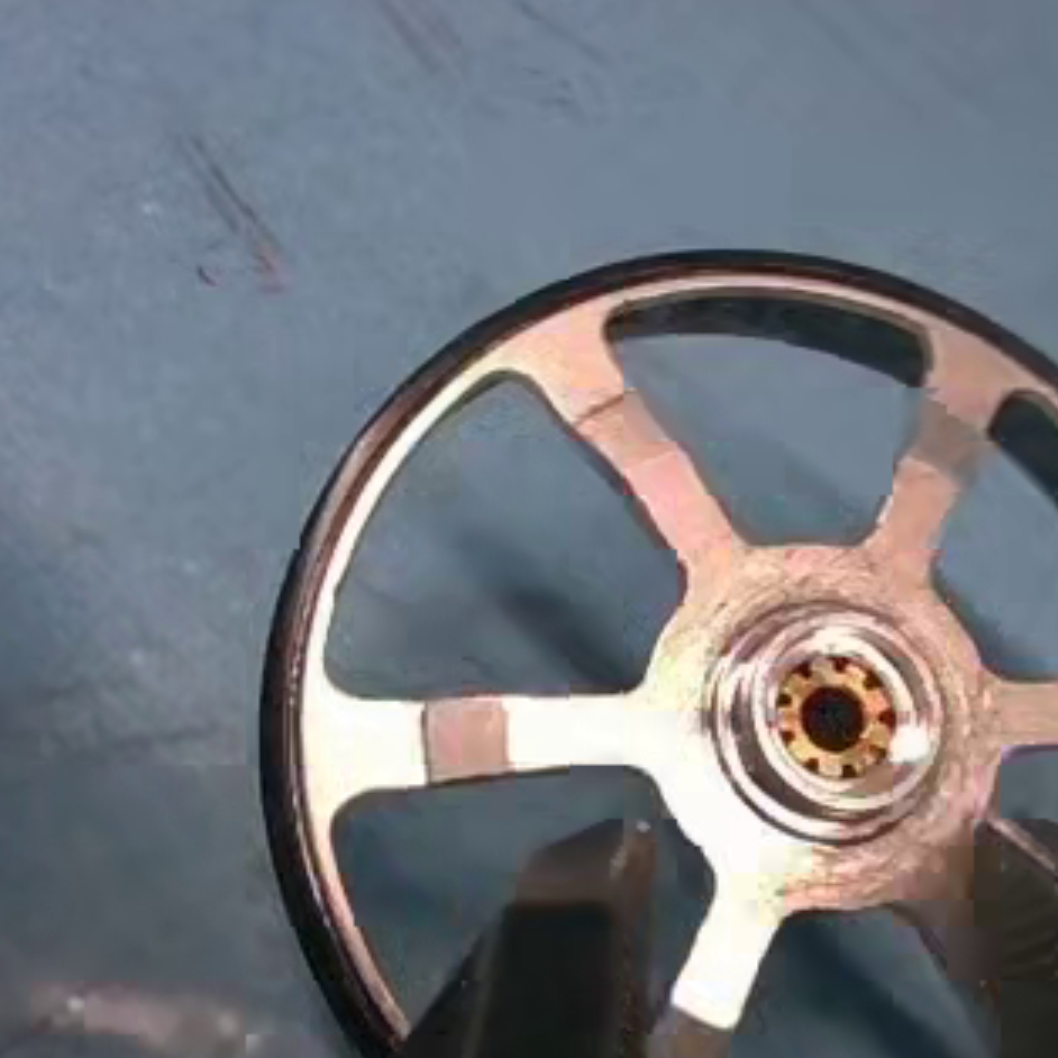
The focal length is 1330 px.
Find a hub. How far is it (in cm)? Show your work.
Pixel: (823, 709)
Opposite edges: (712, 726), (938, 726)
Size in the image = 938 - 712 = 226 px
Physical size ~ 1.8 cm
Distance from the camera = focal length * physical size / size in the image = 1330 * 1.8 / 226 = 10.6 cm
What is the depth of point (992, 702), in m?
0.106
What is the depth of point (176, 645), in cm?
12.5
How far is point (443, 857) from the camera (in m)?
0.120
